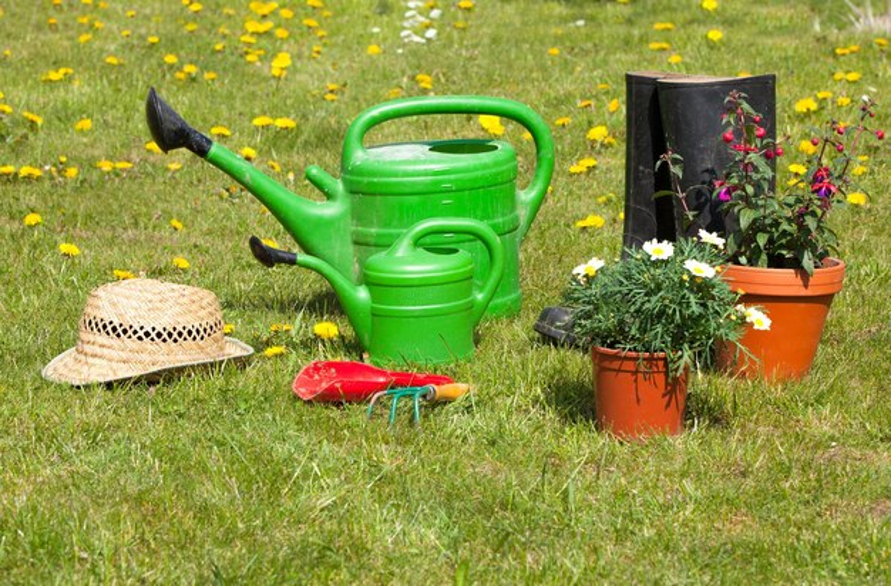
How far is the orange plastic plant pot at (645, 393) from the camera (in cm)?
578.9
